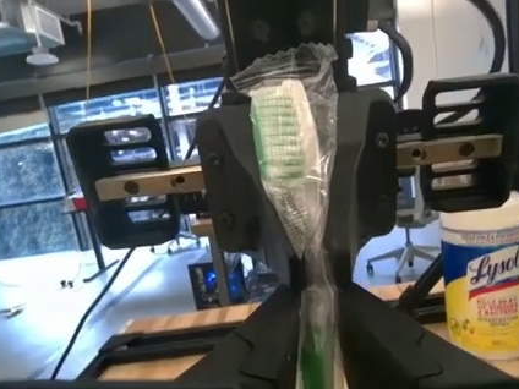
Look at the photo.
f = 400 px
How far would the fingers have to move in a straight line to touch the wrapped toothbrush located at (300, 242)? about 0.7 in
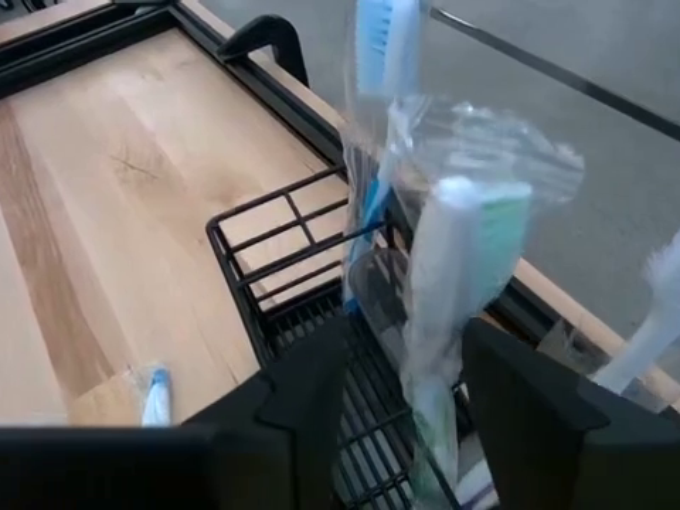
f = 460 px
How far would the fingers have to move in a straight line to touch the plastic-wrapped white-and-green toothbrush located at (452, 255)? about 1.0 in
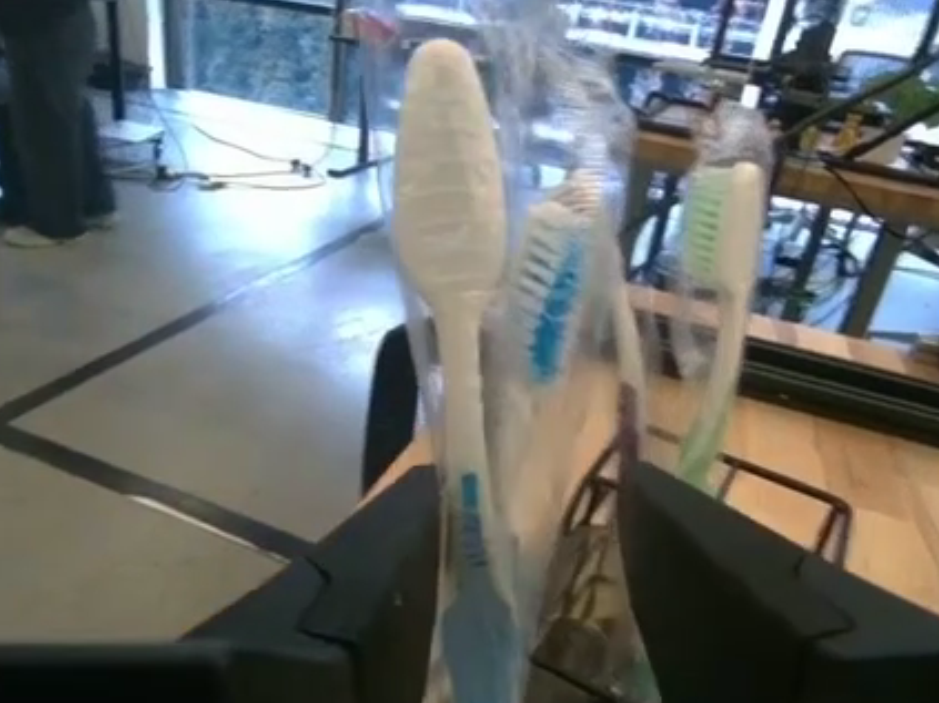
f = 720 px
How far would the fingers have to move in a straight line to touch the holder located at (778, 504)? about 13.2 in
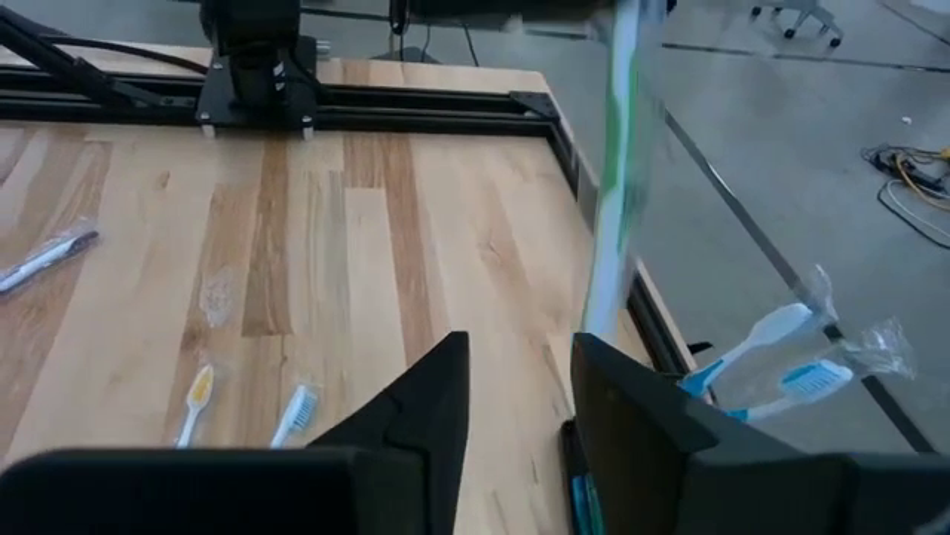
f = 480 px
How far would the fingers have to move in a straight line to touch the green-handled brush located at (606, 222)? about 2.2 in
